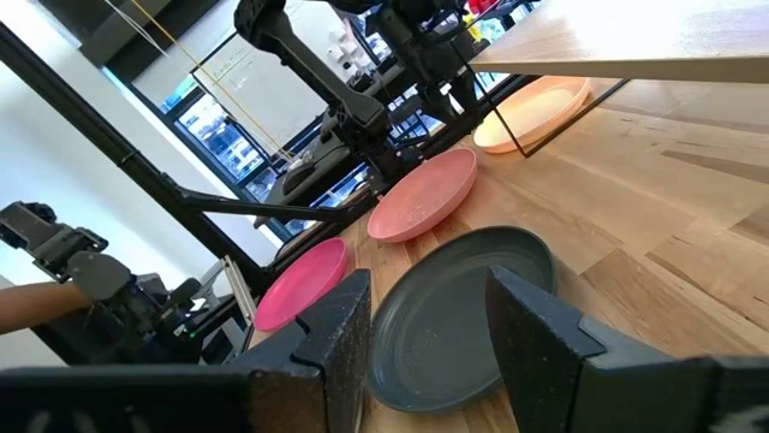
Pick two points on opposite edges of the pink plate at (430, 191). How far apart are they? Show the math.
Real size ~ 19.2 cm
Edge pixels: (373, 237), (475, 158)
Size in the image = sqrt((475 - 373)**2 + (237 - 158)**2) = 129 px
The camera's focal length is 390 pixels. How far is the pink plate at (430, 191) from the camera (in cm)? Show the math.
Depth = focal length * real size / size in the image = 390 * 19.2 / 129 = 58.0 cm
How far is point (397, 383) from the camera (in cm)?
33.9
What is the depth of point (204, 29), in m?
2.85
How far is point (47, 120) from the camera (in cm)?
238.8
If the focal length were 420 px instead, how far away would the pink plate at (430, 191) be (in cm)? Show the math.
Depth = focal length * real size / size in the image = 420 * 19.2 / 129 = 62.5 cm
